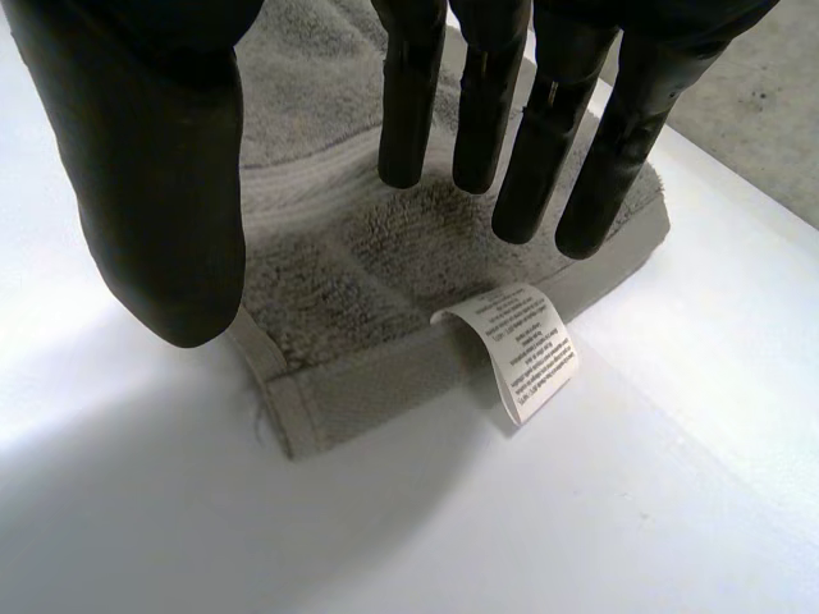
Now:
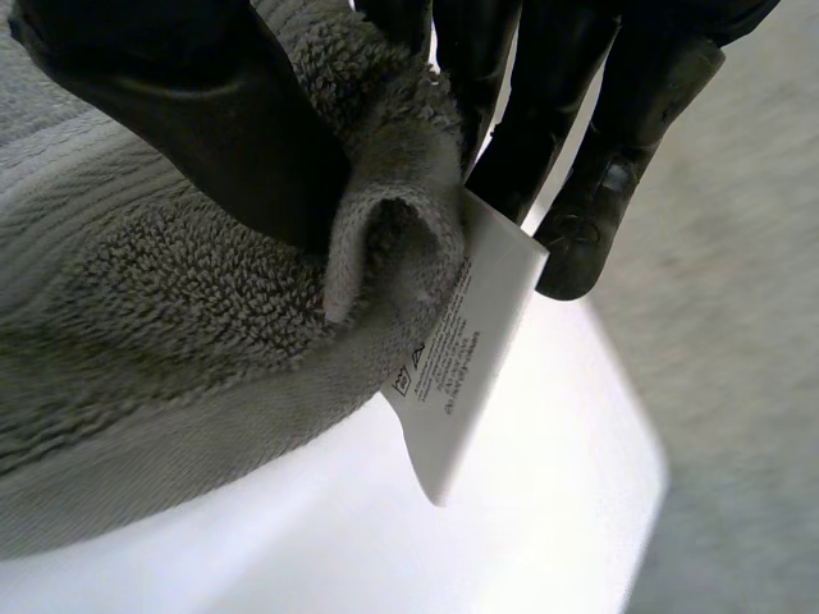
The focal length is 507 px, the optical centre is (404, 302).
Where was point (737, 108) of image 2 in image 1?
out of view
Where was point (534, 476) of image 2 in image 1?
out of view
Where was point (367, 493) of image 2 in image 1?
out of view
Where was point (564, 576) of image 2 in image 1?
out of view
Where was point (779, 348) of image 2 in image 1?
out of view
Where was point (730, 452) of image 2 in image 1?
out of view
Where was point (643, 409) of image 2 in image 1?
out of view
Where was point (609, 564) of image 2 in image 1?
out of view
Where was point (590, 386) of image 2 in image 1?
out of view
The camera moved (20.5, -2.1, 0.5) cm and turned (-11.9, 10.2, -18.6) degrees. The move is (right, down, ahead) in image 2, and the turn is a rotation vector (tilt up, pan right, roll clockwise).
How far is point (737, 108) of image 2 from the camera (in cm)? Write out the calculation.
Match in image 1: out of view, so can't triangulate
Depth by eye ≈ 47.4 cm
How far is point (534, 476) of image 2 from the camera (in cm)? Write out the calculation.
Match in image 1: out of view, so can't triangulate
Depth by eye ≈ 42.9 cm
